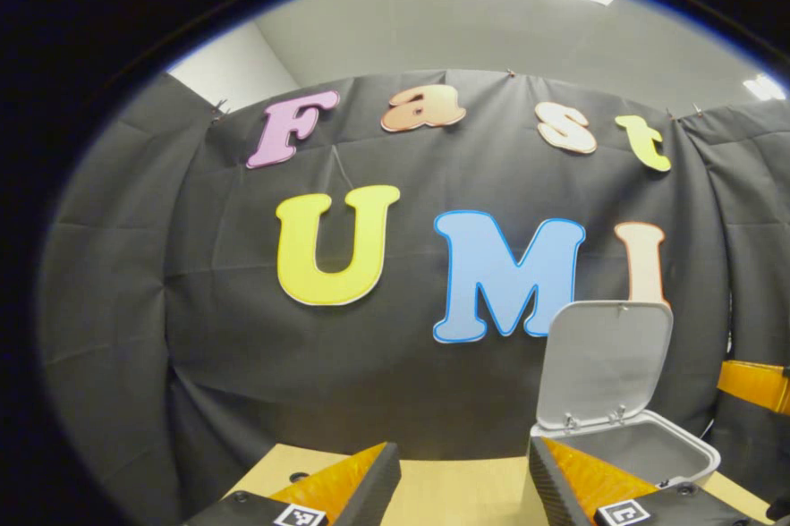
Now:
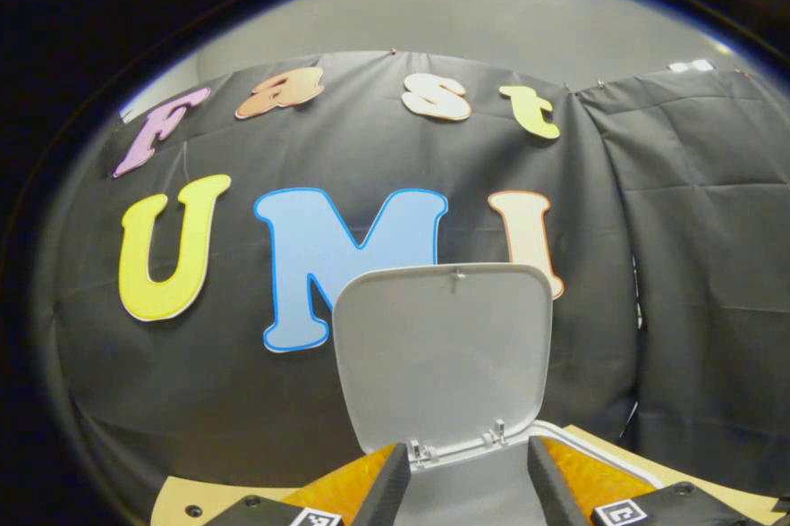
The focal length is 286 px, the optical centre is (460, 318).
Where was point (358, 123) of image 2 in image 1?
[507, 152]
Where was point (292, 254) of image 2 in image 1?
[465, 265]
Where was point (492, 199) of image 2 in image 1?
[618, 228]
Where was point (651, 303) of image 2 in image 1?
[740, 331]
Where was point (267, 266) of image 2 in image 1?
[440, 273]
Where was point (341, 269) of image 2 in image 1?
[503, 282]
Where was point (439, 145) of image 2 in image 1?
[575, 177]
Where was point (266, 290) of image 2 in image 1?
[441, 292]
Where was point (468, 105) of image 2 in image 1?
[593, 137]
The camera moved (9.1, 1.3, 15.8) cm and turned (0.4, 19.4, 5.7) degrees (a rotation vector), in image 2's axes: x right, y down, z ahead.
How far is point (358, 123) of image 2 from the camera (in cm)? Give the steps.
Same point in image 1: (507, 152)
Lens distortion: too large to triangulate
Depth by eye: about 49.1 cm
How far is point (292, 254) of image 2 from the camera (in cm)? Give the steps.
Same point in image 1: (465, 265)
Lens distortion: too large to triangulate
Depth by eye: about 46.5 cm
